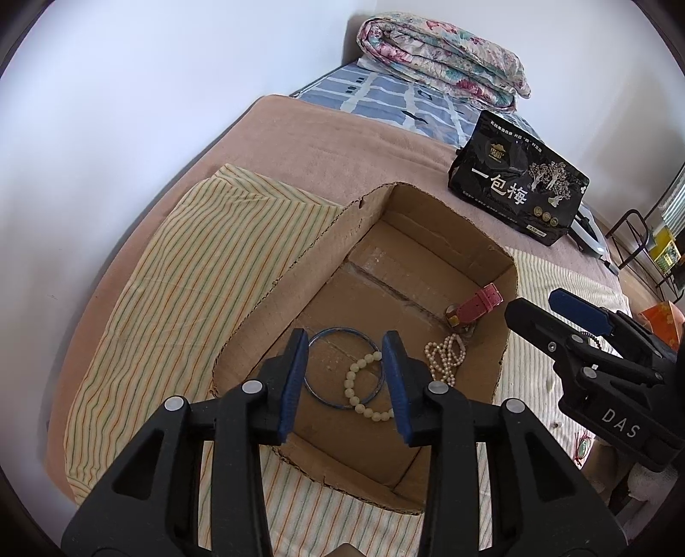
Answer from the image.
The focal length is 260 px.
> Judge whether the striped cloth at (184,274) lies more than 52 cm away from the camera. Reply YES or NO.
NO
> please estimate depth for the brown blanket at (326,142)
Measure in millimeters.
approx. 402 mm
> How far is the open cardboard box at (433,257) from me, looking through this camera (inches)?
approx. 11.5 in
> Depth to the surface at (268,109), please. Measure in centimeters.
approx. 42.5 cm
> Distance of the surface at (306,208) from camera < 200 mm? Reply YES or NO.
NO
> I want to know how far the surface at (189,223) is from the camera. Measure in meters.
approx. 0.257 m
